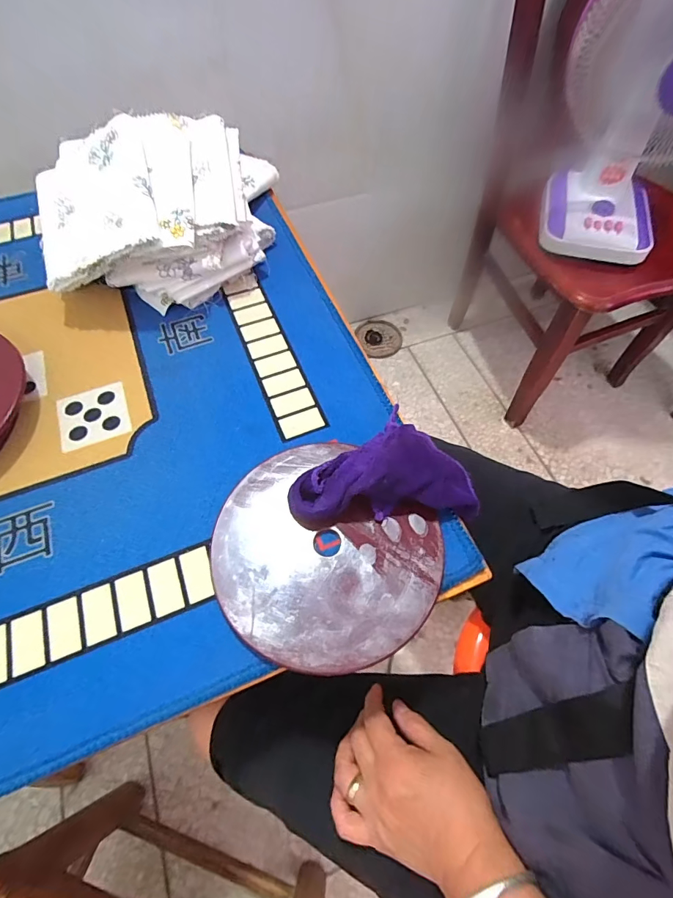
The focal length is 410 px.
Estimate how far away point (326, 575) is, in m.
0.33
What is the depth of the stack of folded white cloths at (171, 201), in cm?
44.5
